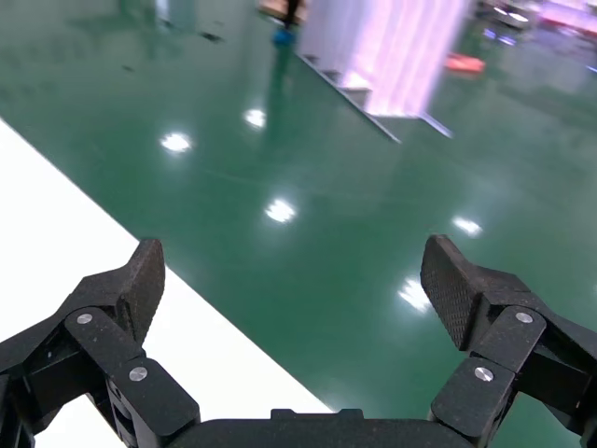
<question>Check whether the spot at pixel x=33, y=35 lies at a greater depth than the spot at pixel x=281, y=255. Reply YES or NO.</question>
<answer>YES</answer>
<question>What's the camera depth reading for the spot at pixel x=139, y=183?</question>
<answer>71.0 centimetres</answer>
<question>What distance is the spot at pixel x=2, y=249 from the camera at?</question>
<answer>55.7 centimetres</answer>
